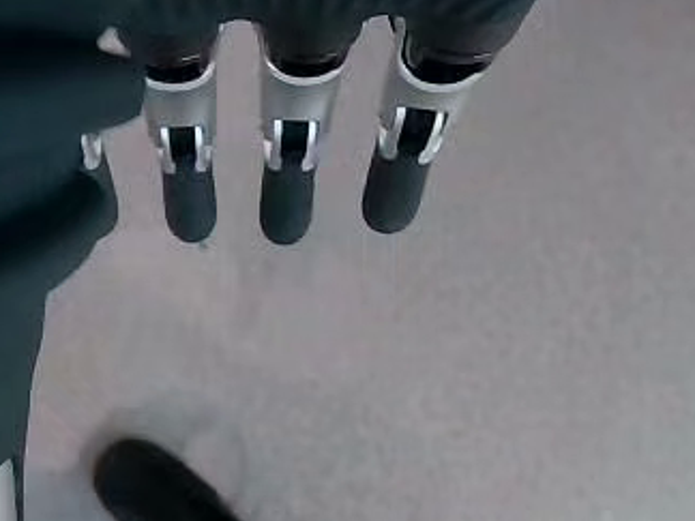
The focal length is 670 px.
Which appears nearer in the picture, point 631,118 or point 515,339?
point 515,339

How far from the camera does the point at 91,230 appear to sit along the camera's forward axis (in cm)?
7.6

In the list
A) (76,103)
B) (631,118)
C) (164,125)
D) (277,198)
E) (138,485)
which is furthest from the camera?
(631,118)

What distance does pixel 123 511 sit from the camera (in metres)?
0.478

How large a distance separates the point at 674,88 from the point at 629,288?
22.5cm

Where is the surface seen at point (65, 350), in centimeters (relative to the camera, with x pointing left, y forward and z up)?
(23.4, 53.3, -7.2)

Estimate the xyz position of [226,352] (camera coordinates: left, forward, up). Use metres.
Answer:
(0.102, 0.566, -0.077)

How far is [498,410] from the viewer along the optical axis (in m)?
0.612

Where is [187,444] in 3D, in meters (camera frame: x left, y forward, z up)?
(0.129, 0.531, -0.150)

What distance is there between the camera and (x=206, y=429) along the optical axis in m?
0.539

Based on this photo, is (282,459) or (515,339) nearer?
(282,459)

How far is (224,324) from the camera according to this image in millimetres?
573

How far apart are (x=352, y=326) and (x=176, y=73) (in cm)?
46.3

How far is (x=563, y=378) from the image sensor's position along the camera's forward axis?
639 millimetres

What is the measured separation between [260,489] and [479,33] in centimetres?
47.7

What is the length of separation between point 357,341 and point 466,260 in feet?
0.425

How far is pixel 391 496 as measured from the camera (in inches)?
22.09

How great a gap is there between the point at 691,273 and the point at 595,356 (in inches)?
5.28

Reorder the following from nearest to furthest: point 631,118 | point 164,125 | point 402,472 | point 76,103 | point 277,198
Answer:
point 76,103, point 164,125, point 277,198, point 402,472, point 631,118

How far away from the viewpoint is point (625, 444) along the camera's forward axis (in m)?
0.633

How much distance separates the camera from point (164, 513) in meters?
0.477

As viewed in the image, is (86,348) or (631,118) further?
(631,118)

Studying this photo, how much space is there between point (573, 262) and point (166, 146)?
568 millimetres
